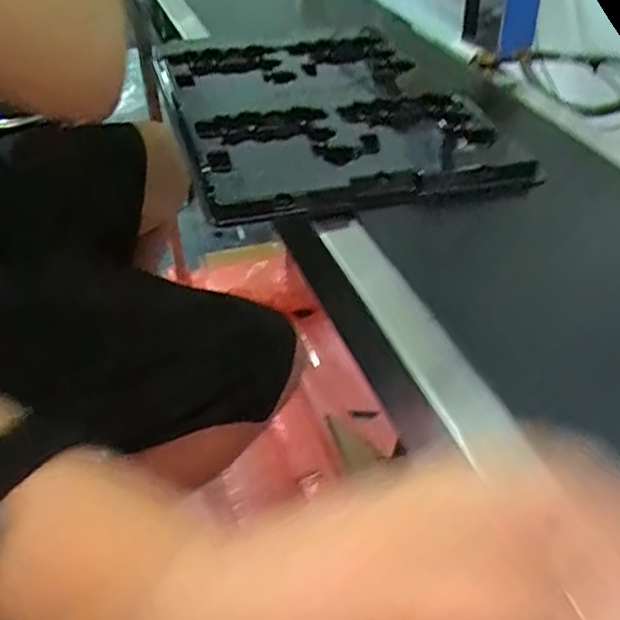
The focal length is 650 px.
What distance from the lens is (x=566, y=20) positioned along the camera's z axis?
1319 millimetres

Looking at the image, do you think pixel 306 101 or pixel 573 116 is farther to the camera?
pixel 573 116

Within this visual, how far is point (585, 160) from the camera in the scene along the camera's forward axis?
419mm

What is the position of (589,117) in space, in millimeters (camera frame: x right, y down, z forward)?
(280, -193, 652)

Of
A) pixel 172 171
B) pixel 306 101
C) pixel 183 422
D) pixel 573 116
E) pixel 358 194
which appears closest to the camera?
pixel 358 194

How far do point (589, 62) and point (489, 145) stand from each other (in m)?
0.24

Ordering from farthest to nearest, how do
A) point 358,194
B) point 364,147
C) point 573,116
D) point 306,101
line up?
point 573,116 > point 306,101 > point 364,147 > point 358,194

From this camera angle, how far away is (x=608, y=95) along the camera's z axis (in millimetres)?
641

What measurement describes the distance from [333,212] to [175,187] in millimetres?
545

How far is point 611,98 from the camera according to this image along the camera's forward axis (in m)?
0.64

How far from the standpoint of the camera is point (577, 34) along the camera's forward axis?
1.35 metres

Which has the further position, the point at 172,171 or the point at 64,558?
the point at 172,171

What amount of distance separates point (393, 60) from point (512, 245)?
0.23 meters

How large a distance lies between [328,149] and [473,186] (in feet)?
0.34

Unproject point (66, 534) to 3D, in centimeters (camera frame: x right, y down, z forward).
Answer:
(-7.2, 6.6, 19.2)

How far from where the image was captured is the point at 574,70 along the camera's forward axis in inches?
23.78

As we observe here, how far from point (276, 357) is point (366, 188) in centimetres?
35.8

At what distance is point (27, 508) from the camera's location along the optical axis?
194 mm

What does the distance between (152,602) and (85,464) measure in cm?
5.2

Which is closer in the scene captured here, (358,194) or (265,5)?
(358,194)

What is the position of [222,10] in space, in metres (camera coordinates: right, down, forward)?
(-0.104, -0.355, 0.771)

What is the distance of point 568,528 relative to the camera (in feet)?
0.51

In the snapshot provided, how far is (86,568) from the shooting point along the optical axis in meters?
0.19
